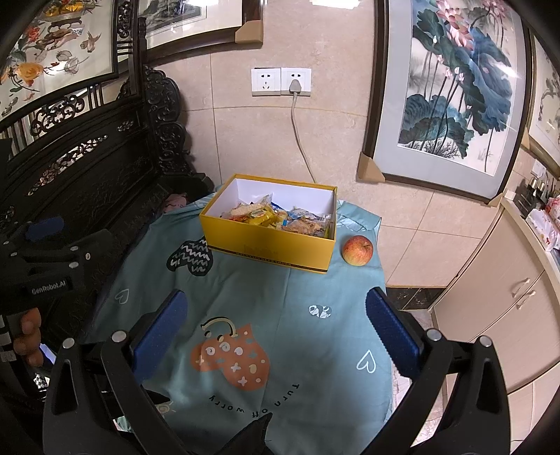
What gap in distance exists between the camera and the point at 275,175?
28.30 inches

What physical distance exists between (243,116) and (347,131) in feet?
1.048

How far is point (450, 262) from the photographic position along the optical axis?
33.77 inches

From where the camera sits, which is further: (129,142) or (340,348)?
(129,142)

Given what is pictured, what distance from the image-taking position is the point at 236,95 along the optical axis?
55.0 centimetres

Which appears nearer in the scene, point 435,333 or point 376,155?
point 435,333

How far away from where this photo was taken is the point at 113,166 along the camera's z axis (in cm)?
44.8

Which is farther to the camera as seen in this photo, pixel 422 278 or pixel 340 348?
pixel 422 278

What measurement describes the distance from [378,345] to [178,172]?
0.758m

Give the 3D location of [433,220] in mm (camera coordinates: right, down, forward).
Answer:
(642, -34, 721)

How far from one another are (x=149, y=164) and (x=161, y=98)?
227 millimetres

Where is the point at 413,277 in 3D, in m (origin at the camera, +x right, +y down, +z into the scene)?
(0.728, 0.260, 0.965)

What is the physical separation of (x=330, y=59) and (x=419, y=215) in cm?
64.6

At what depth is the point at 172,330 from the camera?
90 mm

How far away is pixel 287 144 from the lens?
0.639 m

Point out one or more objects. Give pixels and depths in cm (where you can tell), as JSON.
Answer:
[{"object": "red-yellow apple", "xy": [357, 250], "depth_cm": 49.6}, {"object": "teal tablecloth", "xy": [286, 297], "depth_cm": 46.9}, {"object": "yellow box", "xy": [270, 245], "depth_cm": 49.6}, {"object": "plugged socket", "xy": [296, 84], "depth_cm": 49.2}, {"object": "dark carved wooden bench", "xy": [87, 156]}]

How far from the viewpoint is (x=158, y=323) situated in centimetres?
7.8

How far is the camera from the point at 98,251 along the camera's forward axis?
5.02 inches
